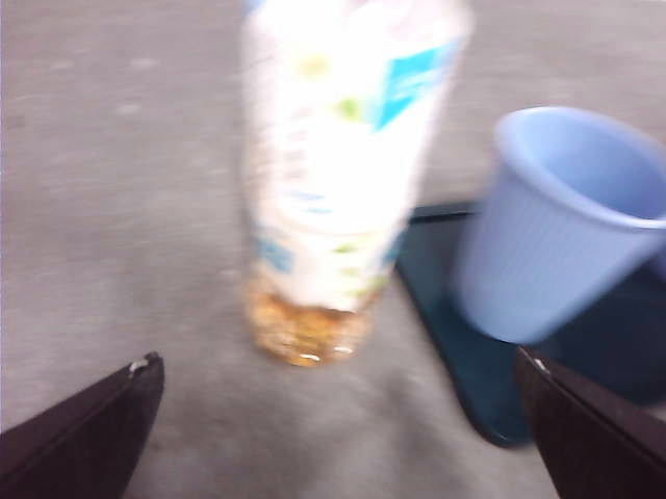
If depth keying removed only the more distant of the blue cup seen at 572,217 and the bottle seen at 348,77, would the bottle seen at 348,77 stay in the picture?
Yes.
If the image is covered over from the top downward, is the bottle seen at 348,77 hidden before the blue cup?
Yes.
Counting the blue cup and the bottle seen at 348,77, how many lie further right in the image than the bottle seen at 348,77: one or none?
One.
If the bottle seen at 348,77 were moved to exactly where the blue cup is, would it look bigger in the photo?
No.
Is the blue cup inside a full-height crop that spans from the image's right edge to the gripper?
Yes.
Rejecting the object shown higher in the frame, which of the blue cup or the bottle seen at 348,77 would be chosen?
The blue cup.
